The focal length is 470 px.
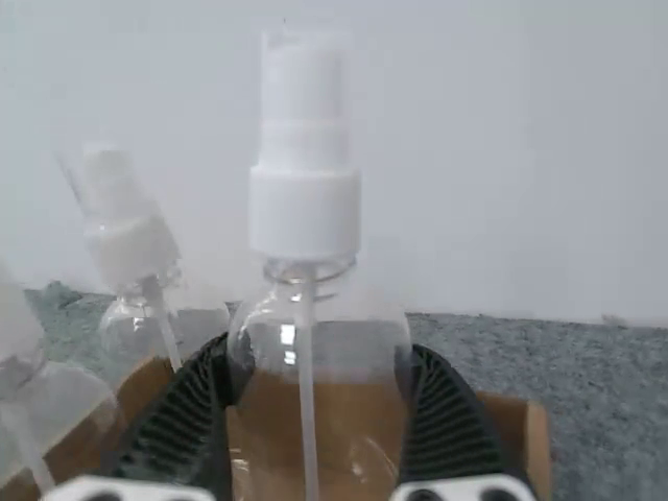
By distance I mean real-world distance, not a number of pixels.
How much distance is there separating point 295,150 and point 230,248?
0.290 metres

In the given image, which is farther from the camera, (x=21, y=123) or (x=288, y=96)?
(x=21, y=123)

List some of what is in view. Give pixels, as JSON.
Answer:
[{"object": "clear bottle", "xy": [344, 314]}]

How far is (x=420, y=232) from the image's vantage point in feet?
1.023

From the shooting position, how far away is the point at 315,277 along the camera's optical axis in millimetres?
102

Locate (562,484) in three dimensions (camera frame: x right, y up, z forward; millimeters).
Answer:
(92, -98, 199)

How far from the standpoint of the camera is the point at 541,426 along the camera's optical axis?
15.7 centimetres

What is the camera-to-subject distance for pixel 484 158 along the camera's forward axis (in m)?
0.279

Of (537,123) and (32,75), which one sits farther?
(32,75)

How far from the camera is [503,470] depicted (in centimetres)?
7.9

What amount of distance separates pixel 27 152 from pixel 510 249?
0.388 metres

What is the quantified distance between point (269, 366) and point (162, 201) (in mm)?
298

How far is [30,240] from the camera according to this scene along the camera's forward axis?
0.436 meters

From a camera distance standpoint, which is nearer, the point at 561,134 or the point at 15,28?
the point at 561,134

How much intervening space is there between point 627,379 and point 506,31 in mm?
196

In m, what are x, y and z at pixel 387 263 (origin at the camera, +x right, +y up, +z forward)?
(0.031, -0.008, 0.329)

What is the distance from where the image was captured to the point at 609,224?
0.897 feet

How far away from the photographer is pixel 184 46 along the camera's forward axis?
0.309m
